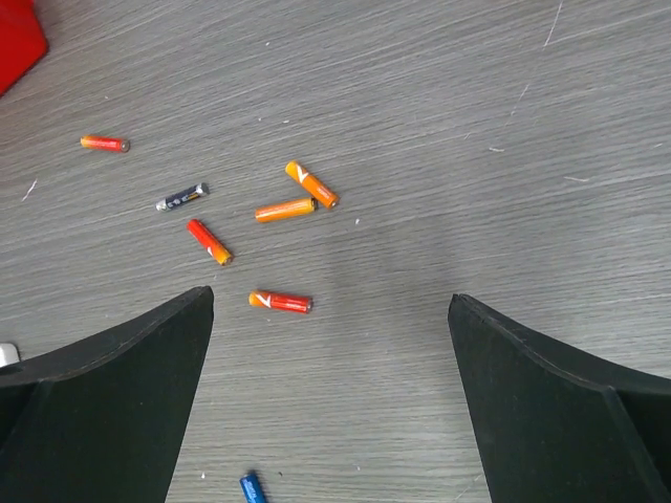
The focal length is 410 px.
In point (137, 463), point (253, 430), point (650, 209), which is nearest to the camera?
point (137, 463)

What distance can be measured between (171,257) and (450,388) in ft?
0.720

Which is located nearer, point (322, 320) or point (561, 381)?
point (561, 381)

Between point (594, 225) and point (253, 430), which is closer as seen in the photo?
point (594, 225)

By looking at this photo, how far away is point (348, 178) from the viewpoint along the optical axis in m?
0.273

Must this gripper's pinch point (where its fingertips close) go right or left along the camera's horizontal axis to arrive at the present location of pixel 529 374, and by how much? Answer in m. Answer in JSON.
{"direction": "right", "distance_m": 0.045}

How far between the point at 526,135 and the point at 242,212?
19.3 cm

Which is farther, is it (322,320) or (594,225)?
(322,320)

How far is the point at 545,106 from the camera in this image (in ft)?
0.786

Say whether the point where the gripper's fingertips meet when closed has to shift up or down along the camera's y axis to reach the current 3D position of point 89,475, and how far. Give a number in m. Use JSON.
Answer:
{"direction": "down", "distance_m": 0.025}

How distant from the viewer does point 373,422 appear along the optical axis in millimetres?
256

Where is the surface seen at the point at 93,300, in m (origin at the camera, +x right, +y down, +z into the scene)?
(-0.199, 0.040, 0.333)

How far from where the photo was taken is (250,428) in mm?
282

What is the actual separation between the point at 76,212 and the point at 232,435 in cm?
22.8

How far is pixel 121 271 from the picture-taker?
1.071ft

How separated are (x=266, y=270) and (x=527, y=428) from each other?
0.219 m

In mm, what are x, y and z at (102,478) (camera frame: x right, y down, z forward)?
(-47, 46, 82)

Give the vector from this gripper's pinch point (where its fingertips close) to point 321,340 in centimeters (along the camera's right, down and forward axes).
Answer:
(-0.8, 4.1, 12.1)

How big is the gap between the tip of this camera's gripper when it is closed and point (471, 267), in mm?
127

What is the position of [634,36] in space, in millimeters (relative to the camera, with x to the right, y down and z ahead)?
(167, -121, 228)

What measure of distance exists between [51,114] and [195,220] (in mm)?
193

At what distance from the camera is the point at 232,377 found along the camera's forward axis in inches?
11.36

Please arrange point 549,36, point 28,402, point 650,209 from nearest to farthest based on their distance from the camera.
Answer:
1. point 28,402
2. point 650,209
3. point 549,36

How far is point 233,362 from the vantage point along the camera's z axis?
289mm

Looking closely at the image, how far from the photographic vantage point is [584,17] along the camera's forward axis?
0.237m

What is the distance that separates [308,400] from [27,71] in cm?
39.2

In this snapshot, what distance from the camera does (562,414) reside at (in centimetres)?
7.6
